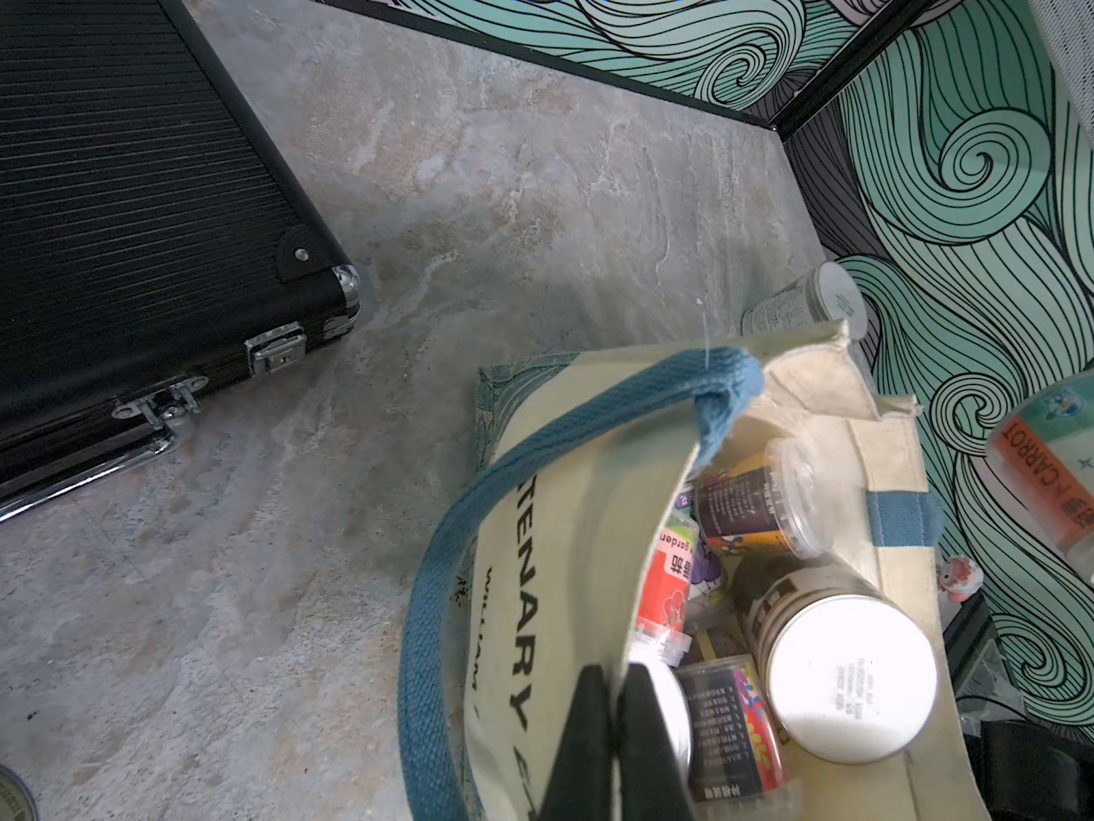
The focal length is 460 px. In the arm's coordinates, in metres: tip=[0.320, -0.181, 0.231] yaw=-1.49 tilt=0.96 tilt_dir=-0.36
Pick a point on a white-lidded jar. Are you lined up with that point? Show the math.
White-lidded jar: pixel (847, 662)
Spot straight below the gripper: (412, 634)
Error right in the image ≈ 0.178 m
Error up in the image ≈ -0.010 m
Image right, in the arm's axes = (cos(yaw), sin(yaw)) = (cos(-1.49), sin(-1.49)) = (0.081, -0.997)
Image up, in the arm's axes = (-sin(yaw), cos(yaw)) = (0.997, 0.081)
Move = error right × image right + error up × image up = 0.178 × (0.081, -0.997) + (-0.010) × (0.997, 0.081) = (0.004, -0.178) m
Goal = tip + move = (0.320, -0.181) + (0.004, -0.178) = (0.324, -0.359) m
Length of the move = √(0.004² + (-0.178)²) = 0.178 m
Lined up (within 0.02 m)? 0.178 ≥ 0.02, so no
